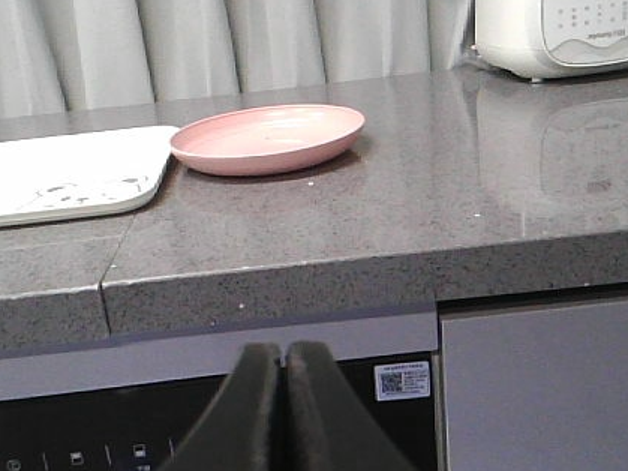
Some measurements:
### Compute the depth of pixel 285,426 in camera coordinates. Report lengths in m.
0.106 meters.

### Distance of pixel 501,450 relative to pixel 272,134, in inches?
15.8 inches.

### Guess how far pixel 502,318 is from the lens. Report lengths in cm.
53.4 centimeters.

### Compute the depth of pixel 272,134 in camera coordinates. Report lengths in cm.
80.3 centimeters.

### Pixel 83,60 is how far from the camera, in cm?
107.2 centimeters.

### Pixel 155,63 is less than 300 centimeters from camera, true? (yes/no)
Yes.

